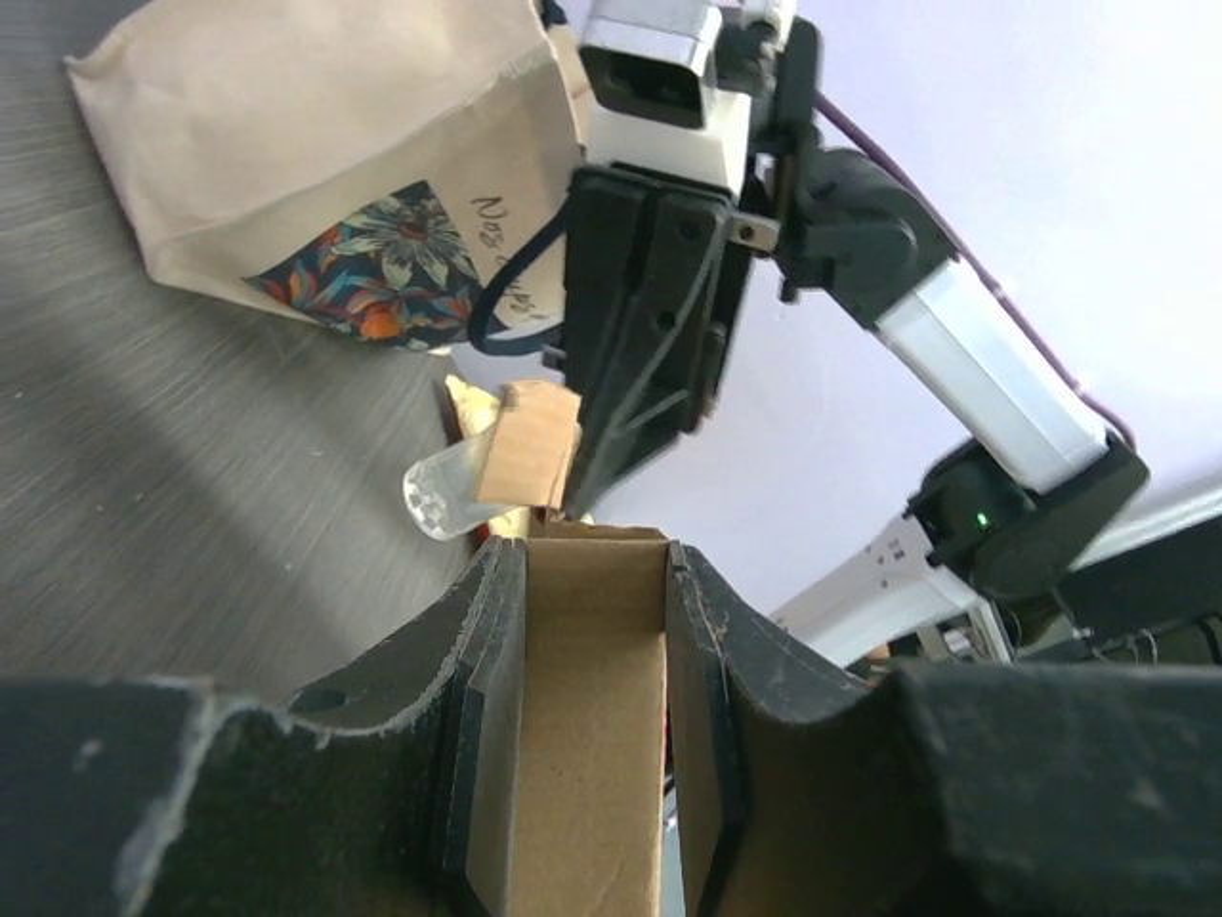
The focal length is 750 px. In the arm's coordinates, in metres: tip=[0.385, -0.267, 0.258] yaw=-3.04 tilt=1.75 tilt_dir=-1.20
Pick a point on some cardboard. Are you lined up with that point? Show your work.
Cardboard: at (587, 822)
Where the gripper would land if lowered vertically: (595, 554)
Error right in the picture: about 0.027 m
Error up in the picture: about -0.036 m
Picture right, in the arm's axes = (cos(yaw), sin(yaw)) = (cos(-3.04), sin(-3.04)) = (-0.995, -0.101)
Picture up, in the arm's axes = (-sin(yaw), cos(yaw)) = (0.101, -0.995)
Move = error right * picture right + error up * picture up = 0.027 * (-0.995, -0.101) + (-0.036) * (0.101, -0.995) = (-0.031, 0.033) m
New position = tip + move = (0.385, -0.267) + (-0.031, 0.033) = (0.354, -0.234) m
Length of the move = sqrt((-0.031)^2 + 0.033^2) = 0.045 m
Lined up (within 0.02 m)? 0.045 >= 0.02, so no
